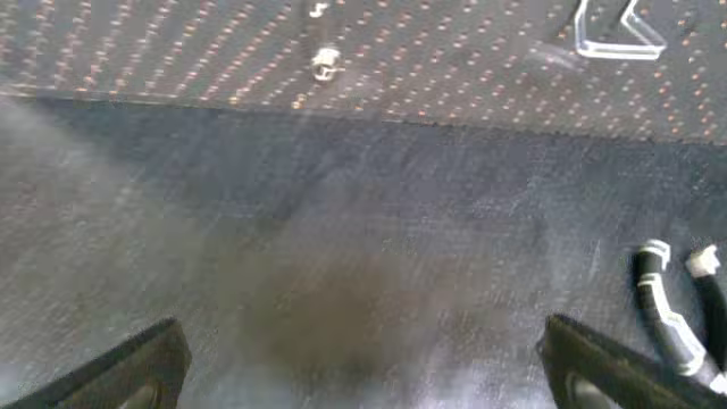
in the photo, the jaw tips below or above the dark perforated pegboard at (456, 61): below
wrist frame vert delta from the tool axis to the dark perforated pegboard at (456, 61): up 0.049 m
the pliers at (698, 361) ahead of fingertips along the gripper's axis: 0.106 m
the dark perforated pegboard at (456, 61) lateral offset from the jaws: right 0.057 m
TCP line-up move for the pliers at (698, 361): right 0.210 m, down 0.118 m
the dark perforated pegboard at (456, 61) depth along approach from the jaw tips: 0.213 m
